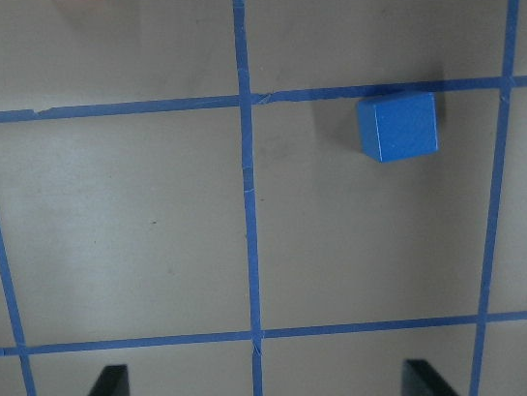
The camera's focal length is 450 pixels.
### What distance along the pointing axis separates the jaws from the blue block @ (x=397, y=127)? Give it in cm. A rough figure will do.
about 22 centimetres

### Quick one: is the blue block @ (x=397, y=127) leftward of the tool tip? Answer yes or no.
no

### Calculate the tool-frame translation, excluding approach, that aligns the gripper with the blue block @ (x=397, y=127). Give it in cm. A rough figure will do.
right by 12 centimetres; up by 10 centimetres

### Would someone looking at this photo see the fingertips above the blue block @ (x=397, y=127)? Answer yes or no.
no

